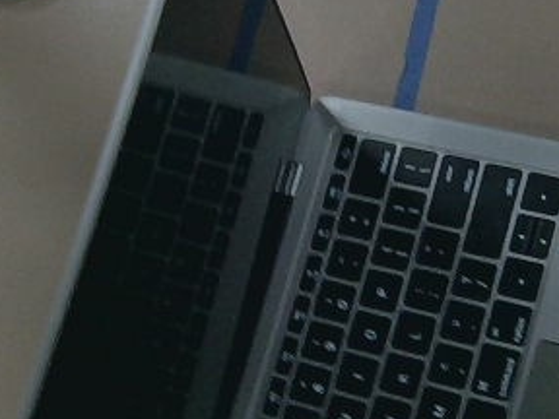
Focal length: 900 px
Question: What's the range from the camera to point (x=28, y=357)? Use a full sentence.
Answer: As far as I can tell, point (x=28, y=357) is 43.2 cm from the camera.

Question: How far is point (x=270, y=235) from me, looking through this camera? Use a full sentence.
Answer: The distance from the camera to point (x=270, y=235) comes out to 37.8 cm.

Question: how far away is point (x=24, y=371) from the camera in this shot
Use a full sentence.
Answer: Point (x=24, y=371) appears at a camera distance of 43.1 cm.

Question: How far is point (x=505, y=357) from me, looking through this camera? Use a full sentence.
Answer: Point (x=505, y=357) appears at a camera distance of 36.7 cm.

